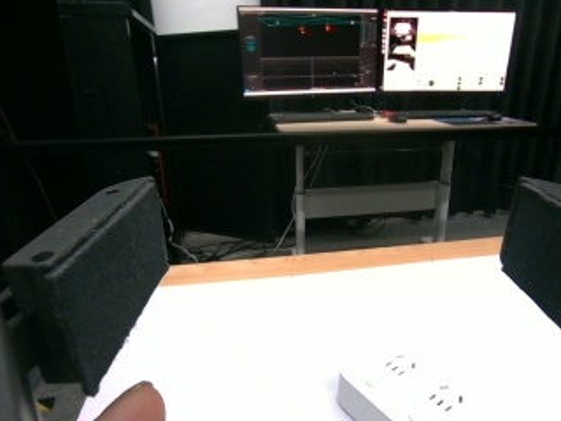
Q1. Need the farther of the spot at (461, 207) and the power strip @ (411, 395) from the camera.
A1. The spot at (461, 207), it's more distant.

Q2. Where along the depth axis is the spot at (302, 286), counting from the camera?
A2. Depth: 0.49 m.

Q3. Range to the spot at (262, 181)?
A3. 2.18 m, roughly.

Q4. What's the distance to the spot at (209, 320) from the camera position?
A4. 0.43 m.

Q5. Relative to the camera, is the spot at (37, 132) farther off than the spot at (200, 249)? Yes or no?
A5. No

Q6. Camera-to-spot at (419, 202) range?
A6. Maybe 2.00 m.

